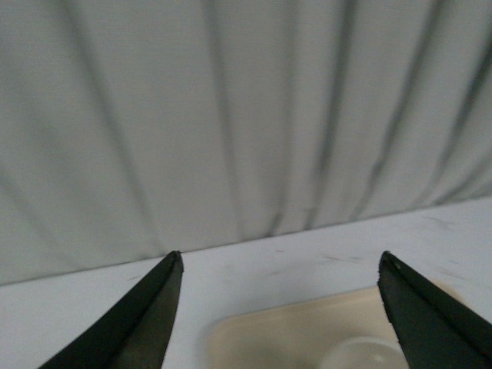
[request] How far forward is the plate at [292, 334], measured from the fingertips along where the gripper points? Answer in mm. Answer in JSON.
[reply] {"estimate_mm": 139}
[request] For alignment with the plate at [292, 334], how should the TCP move across and up or down in its own frame? Answer in mm. Answer in JSON. Count right and down as positive.
[reply] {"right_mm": 44, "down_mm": 246}
